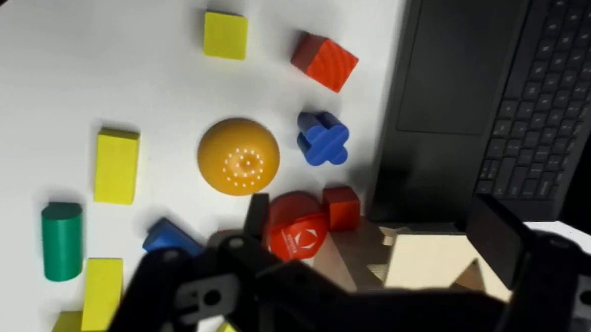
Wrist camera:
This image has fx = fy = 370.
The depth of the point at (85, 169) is 31 centimeters.
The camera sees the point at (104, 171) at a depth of 30 centimeters.
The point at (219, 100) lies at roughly 31 centimeters from the camera.
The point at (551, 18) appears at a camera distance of 32 centimeters.
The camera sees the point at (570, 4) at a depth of 32 centimeters.
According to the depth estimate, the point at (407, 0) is 30 centimeters from the camera.
